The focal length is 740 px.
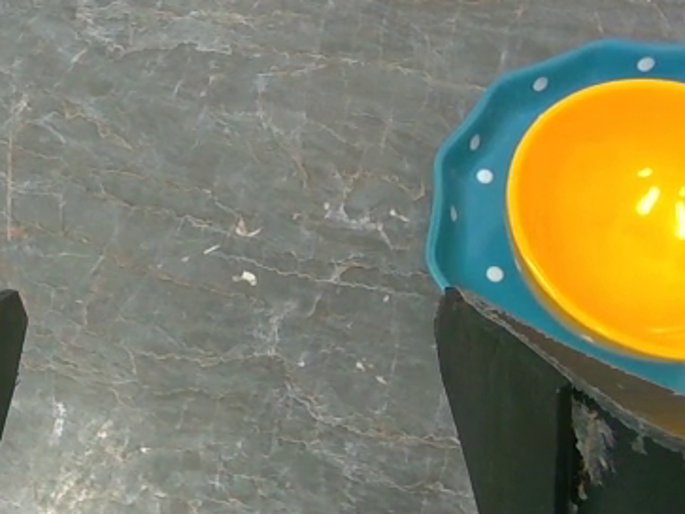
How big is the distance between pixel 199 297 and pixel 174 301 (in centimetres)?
1.2

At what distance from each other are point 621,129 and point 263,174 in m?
0.16

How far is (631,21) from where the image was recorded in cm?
40.0

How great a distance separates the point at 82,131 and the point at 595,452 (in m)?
0.34

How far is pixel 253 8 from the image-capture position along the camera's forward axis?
40.2cm

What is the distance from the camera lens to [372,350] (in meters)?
0.33

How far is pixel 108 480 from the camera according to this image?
1.015ft

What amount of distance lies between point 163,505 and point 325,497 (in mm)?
67

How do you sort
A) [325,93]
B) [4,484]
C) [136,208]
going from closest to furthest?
1. [4,484]
2. [136,208]
3. [325,93]

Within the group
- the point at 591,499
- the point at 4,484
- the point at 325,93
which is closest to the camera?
the point at 591,499

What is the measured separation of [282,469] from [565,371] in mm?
228

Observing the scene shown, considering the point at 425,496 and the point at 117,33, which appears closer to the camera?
the point at 425,496

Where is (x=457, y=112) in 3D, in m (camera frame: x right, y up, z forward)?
(0.057, 0.073, 0.378)

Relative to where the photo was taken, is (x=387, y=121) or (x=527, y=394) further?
(x=387, y=121)

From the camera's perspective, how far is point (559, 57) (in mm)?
360

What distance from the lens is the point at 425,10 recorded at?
0.40 m

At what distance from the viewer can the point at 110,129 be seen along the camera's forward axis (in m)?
0.37

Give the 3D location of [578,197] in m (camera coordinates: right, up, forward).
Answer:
(0.095, 0.025, 0.315)

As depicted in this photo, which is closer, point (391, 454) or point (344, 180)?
point (391, 454)

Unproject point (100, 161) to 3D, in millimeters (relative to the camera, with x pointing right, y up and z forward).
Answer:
(-124, 49, 365)

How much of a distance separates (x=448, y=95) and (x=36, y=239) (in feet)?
0.72

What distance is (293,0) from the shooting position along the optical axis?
15.90 inches

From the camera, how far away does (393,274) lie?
0.35 meters
